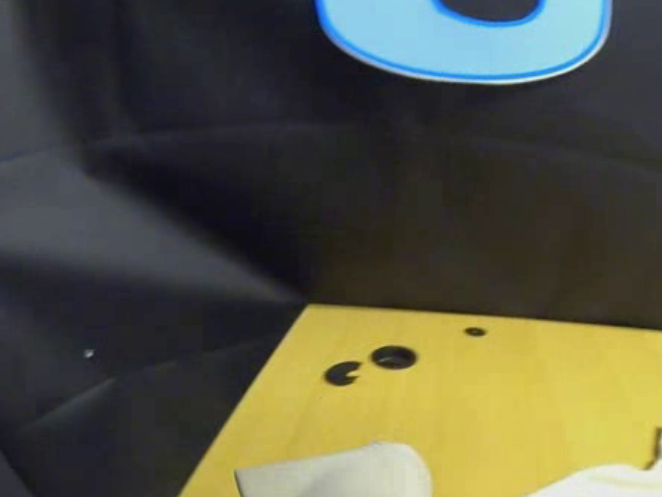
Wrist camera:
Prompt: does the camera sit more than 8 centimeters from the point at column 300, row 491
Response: yes

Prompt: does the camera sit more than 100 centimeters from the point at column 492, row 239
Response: no

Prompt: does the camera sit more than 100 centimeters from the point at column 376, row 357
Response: no

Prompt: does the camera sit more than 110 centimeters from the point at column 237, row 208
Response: no

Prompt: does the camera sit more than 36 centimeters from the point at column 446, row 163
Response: yes

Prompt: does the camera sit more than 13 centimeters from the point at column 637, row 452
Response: yes

